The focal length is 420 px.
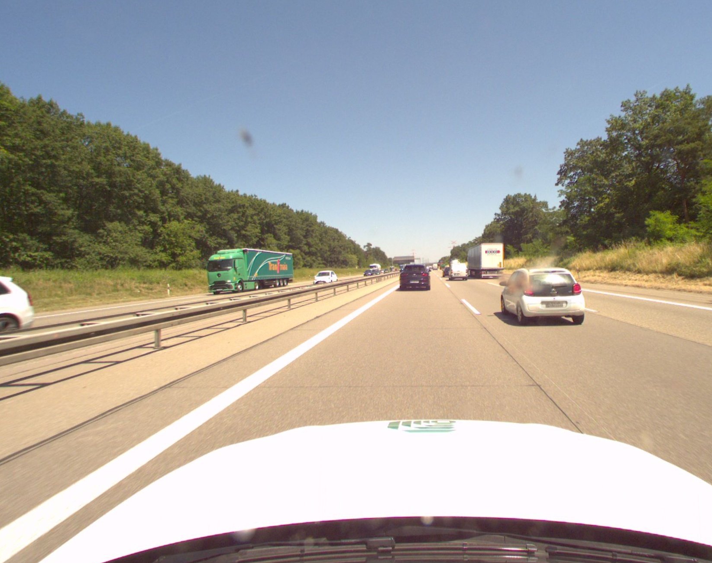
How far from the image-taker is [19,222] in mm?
53446

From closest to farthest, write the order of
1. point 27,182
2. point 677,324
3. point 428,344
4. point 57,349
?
point 57,349 < point 428,344 < point 677,324 < point 27,182

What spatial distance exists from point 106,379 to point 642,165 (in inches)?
1898

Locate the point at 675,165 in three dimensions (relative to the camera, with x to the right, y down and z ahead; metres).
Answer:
(32.18, -11.43, 37.52)

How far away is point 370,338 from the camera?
30.0 feet

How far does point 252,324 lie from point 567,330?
8.38 m

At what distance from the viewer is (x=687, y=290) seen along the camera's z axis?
61.7ft

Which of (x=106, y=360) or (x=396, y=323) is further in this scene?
(x=396, y=323)

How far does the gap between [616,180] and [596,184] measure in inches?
167

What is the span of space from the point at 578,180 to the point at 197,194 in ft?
203

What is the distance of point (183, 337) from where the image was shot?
34.6 ft

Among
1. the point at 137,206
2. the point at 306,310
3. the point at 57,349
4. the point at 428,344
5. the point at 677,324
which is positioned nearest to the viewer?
the point at 57,349

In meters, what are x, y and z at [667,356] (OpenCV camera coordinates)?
(5.03, 1.20, 6.16)

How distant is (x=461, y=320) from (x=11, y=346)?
8.99 metres

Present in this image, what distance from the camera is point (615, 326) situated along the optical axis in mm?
9292

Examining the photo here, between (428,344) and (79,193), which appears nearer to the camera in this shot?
(428,344)

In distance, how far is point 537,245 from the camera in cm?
7293

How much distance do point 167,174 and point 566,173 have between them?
5887 cm

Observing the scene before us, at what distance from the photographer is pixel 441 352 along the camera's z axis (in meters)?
7.42

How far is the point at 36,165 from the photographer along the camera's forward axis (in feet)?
159

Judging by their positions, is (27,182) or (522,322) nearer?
(522,322)

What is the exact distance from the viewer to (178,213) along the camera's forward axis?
65.4 m

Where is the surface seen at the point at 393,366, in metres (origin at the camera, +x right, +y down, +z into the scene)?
(0.61, 1.26, 6.38)
